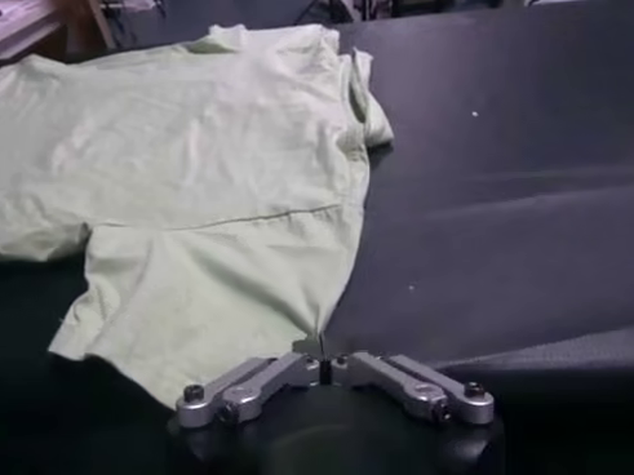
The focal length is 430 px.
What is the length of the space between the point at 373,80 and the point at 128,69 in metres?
0.35

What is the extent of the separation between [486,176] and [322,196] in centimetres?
12.8

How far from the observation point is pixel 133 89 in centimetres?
53.3

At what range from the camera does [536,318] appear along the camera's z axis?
236 millimetres

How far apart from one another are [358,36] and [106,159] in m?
0.38

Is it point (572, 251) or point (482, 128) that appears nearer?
point (572, 251)

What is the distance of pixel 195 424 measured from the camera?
0.483 ft

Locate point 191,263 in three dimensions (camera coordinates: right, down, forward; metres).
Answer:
(-0.086, 0.018, 0.286)

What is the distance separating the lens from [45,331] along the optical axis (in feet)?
0.86

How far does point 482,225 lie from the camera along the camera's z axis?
29.4 cm

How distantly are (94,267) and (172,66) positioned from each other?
394 millimetres

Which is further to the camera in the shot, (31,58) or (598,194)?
(31,58)

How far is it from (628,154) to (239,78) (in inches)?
16.08

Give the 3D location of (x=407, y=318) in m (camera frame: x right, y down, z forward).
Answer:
(0.051, 0.046, 0.244)

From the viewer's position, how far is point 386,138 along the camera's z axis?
0.38 m

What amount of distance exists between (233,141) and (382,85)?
181mm

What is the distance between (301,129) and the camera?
1.338 ft

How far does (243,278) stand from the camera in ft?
0.89

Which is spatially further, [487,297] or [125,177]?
[125,177]

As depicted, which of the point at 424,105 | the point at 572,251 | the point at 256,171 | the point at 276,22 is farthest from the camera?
the point at 276,22

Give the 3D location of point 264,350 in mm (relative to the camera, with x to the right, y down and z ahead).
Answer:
(-31, 65, 243)

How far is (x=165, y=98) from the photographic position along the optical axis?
1.649 ft

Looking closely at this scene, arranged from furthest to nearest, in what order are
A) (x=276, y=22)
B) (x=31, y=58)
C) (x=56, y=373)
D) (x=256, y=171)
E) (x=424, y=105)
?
1. (x=276, y=22)
2. (x=31, y=58)
3. (x=424, y=105)
4. (x=256, y=171)
5. (x=56, y=373)
